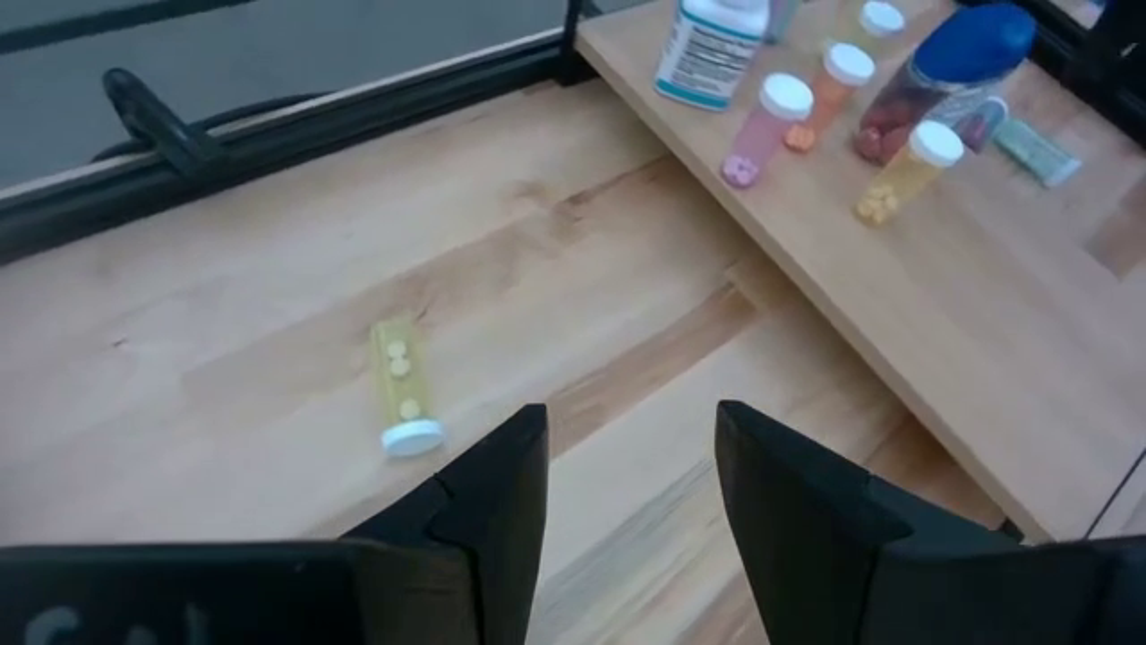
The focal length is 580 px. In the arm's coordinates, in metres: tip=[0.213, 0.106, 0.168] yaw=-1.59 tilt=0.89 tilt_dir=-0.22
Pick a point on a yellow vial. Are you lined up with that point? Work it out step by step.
Yellow vial: at (401, 384)
Spot straight below the gripper: (510, 563)
Error right in the image ≈ -0.059 m
Error up in the image ≈ 0.081 m
Image right, in the arm's axes = (cos(yaw), sin(yaw)) = (cos(-1.59), sin(-1.59)) = (-0.019, -1.000)
Image up, in the arm's axes = (-sin(yaw), cos(yaw)) = (1.000, -0.019)
Move = error right × image right + error up × image up = -0.059 × (-0.019, -1.000) + 0.081 × (1.000, -0.019) = (0.082, 0.057) m
New position = tip + move = (0.213, 0.106) + (0.082, 0.057) = (0.295, 0.163) m
Distance to move = √(0.082² + 0.057²) = 0.100 m
Lined up (within 0.02 m)? 0.100 ≥ 0.02, so no
